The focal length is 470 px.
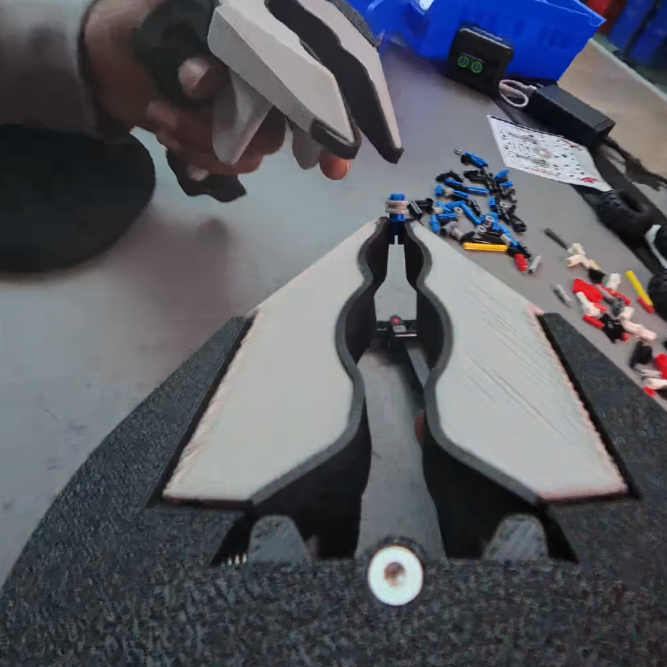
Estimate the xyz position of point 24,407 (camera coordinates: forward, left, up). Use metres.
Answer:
(0.214, 0.120, -0.027)

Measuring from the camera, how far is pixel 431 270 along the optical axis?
10.7 cm

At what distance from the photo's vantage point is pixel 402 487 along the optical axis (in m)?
0.23

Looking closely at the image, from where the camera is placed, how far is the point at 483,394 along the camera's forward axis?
0.08 m

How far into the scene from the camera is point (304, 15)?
0.580 ft

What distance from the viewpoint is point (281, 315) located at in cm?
9.8

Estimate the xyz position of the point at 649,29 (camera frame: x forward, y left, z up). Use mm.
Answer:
(3630, -2890, 2767)

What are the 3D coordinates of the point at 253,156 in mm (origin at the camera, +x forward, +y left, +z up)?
(237, 39, 90)

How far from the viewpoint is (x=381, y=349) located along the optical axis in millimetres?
272

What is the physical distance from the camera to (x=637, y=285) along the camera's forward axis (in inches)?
14.52

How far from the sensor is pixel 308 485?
0.233 ft

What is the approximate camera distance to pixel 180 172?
0.893 ft
